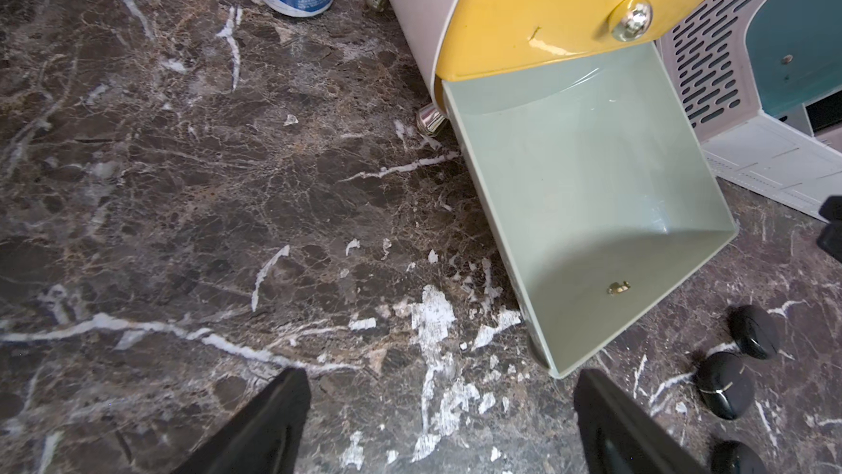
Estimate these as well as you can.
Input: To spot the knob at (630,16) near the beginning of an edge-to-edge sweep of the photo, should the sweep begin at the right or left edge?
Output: Right
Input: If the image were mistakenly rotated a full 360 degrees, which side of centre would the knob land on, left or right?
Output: Right
